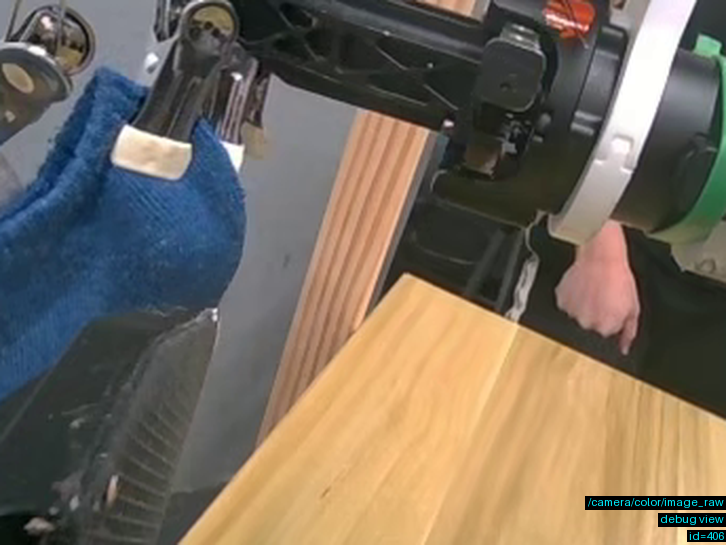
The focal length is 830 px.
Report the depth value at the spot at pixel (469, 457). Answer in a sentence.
The distance from the camera to the spot at pixel (469, 457) is 18.8 inches.
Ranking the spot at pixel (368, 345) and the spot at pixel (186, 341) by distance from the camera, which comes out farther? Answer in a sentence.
From the camera's viewpoint, the farther of the spot at pixel (368, 345) and the spot at pixel (186, 341) is the spot at pixel (368, 345).
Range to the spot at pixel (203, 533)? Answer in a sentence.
In camera coordinates, the spot at pixel (203, 533) has a depth of 15.8 inches.
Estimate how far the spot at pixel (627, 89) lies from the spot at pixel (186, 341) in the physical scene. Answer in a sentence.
Taking depth into account, the spot at pixel (186, 341) and the spot at pixel (627, 89) are 5.2 inches apart.
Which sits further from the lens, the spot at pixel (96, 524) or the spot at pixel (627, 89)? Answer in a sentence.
Depth comparison of the spot at pixel (627, 89) and the spot at pixel (96, 524): the farther is the spot at pixel (627, 89).
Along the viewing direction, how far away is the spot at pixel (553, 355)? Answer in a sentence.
The camera is separated from the spot at pixel (553, 355) by 23.0 inches.
